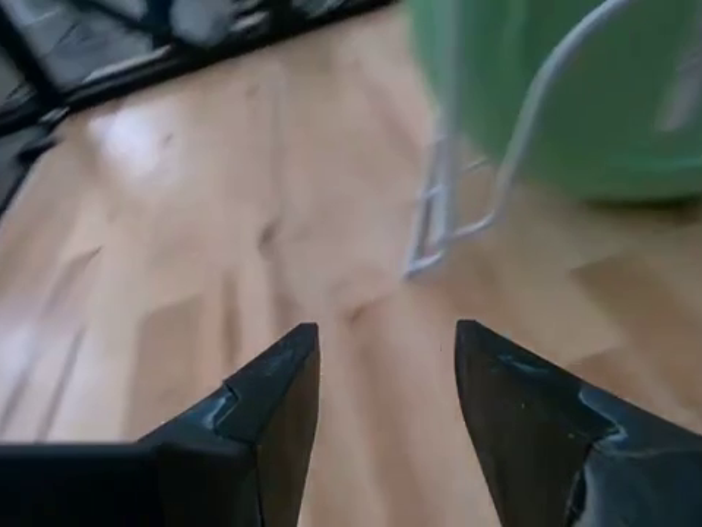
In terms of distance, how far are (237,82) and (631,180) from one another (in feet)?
1.653

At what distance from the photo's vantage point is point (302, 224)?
364 mm

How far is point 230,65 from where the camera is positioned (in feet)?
2.186

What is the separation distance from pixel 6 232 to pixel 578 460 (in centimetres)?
56.4

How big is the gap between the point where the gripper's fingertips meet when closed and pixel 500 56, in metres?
0.153

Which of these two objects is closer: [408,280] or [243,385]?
[243,385]

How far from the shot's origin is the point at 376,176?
0.387 metres

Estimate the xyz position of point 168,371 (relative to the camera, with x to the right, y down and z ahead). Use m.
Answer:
(-0.113, 0.067, 0.292)

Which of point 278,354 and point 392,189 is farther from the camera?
point 392,189

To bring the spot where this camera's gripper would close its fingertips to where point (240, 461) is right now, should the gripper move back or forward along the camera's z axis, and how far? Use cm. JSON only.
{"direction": "back", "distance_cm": 5.5}

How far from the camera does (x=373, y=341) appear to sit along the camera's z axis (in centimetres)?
27.2

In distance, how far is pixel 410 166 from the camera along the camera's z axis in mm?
386

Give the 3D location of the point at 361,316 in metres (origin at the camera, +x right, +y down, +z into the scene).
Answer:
(0.007, 0.032, 0.286)

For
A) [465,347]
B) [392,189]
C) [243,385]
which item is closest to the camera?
[243,385]

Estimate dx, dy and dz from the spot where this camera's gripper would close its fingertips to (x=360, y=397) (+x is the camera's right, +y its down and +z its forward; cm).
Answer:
(-0.5, 5.1, 13.9)

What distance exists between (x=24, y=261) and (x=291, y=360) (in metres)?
0.447

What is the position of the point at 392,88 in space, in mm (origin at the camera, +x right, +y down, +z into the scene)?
(43, -182, 493)

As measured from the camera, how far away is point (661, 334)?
233 millimetres

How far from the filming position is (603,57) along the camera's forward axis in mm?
202

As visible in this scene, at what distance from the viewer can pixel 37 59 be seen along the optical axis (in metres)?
0.681

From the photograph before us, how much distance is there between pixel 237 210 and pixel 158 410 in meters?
0.183

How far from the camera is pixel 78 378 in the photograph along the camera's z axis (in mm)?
305

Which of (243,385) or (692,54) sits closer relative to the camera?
(243,385)

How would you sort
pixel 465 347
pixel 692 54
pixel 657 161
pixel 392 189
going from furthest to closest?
pixel 392 189 → pixel 657 161 → pixel 692 54 → pixel 465 347

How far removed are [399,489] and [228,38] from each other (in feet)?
2.240

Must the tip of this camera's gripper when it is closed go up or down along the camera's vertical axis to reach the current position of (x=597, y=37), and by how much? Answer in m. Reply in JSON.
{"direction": "up", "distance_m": 0.112}

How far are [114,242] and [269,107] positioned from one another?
0.230 metres
